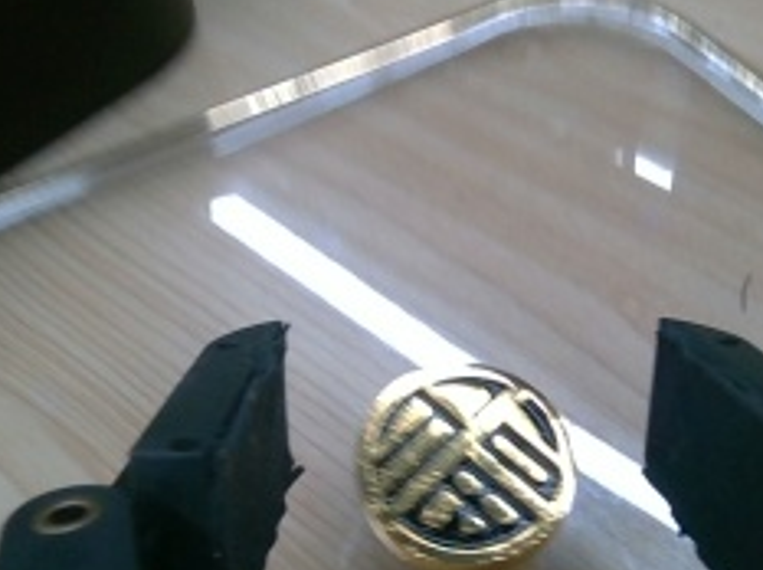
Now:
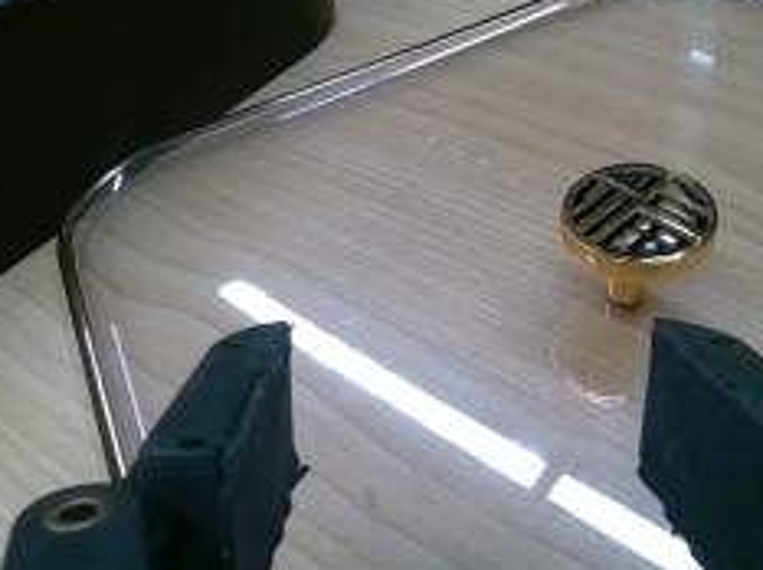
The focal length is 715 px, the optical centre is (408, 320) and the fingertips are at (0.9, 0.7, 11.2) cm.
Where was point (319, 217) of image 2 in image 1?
[103, 346]
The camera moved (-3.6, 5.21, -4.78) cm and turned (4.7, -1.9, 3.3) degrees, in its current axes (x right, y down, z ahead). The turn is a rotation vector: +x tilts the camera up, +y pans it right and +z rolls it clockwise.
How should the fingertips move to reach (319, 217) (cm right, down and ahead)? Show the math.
Match in image 1: (103, 346)
Lens distortion: small
Corrected for the turn = (103, 346) rotated by (-4.7, 1.9, -3.3) degrees = (132, 421)
Shift in y = 421 - 217 = 204 px
Pixels from centre = 421 - 320 = 101 px
Depth = (focal length * move down - pixels from centre * move ahead) / shift = (715 * 5.21 - 101 * (-4.78)) / 204 = (3725.15 - (-482.78)) / 204 = 4207.93 / 204 = 20.6 cm
Right of the camera = (x - centre x) * depth / focal length = (319 - 408) * 20.6 / 715 = -2.6 cm
Down from the camera = (y - centre y) * depth / focal length = (217 - 320) * 20.6 / 715 = -3.0 cm
Offset = (right, down, depth) - fingertips = (-2.6, -3.0, 20.6) - (0.9, 0.7, 11.2) = (-3.5, -3.7, 9.4) cm
Between the fingers? no
